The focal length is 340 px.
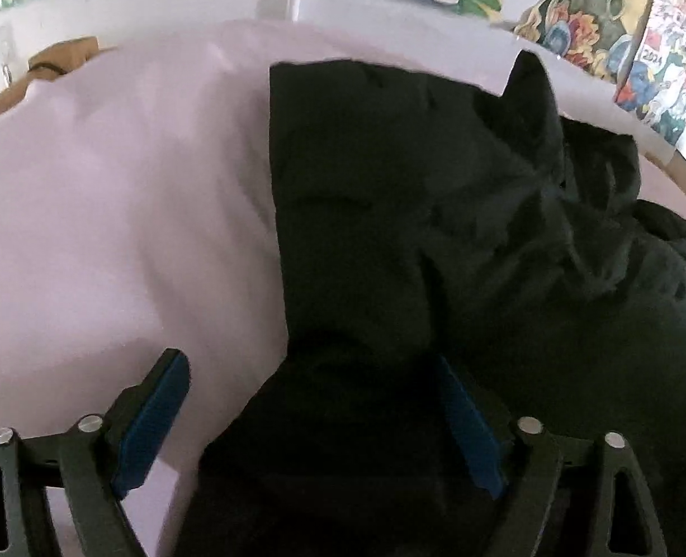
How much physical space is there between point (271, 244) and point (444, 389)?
0.092 metres

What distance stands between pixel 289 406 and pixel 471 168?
14.8 centimetres

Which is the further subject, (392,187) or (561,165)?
(561,165)

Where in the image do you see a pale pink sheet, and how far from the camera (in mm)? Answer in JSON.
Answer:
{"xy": [81, 244], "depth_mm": 104}

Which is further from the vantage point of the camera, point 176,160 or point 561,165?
point 561,165

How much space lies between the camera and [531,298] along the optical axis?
140mm

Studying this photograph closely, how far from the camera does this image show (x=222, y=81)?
0.179m

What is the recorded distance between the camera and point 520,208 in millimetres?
166

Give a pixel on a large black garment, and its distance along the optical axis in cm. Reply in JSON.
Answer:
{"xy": [445, 228], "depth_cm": 14.5}

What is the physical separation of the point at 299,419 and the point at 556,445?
0.268 ft

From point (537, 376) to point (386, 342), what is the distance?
0.227 feet

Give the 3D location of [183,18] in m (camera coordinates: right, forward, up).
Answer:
(-0.202, 0.316, 0.344)

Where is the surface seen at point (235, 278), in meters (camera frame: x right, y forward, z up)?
(-0.044, 0.134, 0.000)

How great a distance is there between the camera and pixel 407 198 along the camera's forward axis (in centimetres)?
14.4

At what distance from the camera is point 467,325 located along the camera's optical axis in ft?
0.423

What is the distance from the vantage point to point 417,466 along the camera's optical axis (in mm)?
98

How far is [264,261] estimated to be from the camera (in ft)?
0.467

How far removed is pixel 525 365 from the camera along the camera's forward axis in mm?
124

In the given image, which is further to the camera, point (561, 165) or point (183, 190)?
point (561, 165)
